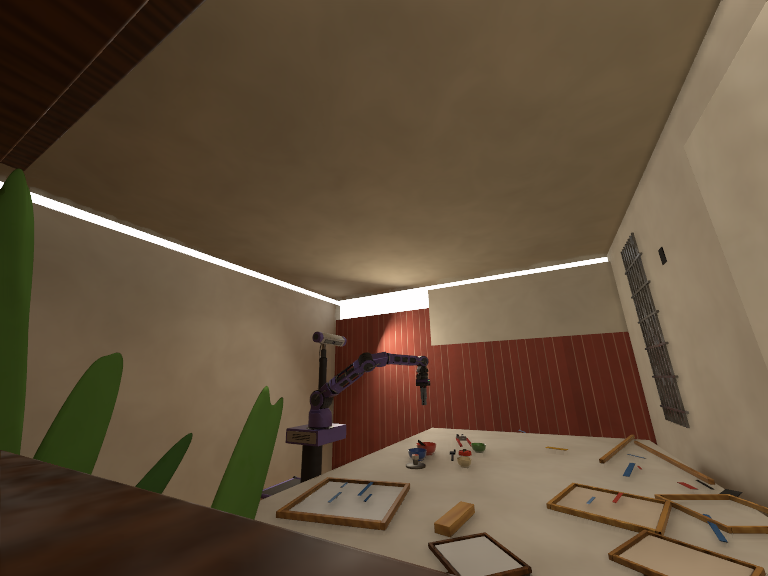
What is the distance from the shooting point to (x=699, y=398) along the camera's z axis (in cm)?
174.8

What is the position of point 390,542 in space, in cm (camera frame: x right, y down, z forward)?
(1.8, 70.7, 83.8)

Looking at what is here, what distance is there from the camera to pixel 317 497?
1148 mm

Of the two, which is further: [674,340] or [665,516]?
[674,340]

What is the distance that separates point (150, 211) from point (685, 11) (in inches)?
124.47

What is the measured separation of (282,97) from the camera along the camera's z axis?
1404 millimetres

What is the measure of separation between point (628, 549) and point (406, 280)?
3.362 m

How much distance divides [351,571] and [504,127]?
6.197 ft

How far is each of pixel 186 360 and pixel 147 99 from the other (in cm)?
210.4

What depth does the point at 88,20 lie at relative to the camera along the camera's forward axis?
44.7 centimetres

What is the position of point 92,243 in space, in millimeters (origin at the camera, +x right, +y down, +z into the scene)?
(-2164, -330, 2237)

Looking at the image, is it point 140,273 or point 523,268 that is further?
point 523,268

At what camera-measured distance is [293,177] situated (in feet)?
6.414

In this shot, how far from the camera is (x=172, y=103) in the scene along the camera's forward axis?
1.424 meters

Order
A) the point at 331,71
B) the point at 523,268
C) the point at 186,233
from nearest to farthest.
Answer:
the point at 331,71, the point at 186,233, the point at 523,268

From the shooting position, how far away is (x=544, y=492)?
1180mm

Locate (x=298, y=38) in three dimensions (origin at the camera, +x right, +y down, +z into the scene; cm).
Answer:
(-33.0, -96.4, 116.4)

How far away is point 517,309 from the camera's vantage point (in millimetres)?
3518

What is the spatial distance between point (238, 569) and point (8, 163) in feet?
7.411

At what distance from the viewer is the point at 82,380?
85.1cm

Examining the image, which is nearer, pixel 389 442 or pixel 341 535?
pixel 341 535

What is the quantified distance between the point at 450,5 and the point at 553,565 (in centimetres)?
171.3

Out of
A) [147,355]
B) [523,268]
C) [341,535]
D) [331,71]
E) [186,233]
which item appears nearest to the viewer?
[341,535]
